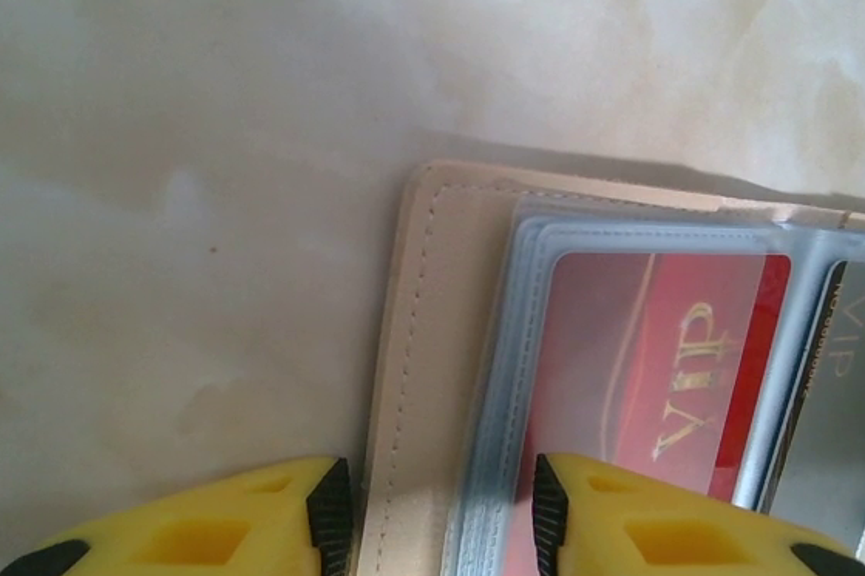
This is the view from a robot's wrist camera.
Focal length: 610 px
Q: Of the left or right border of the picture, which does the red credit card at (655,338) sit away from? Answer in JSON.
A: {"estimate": "left"}
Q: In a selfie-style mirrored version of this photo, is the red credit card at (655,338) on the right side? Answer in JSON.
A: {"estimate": "no"}
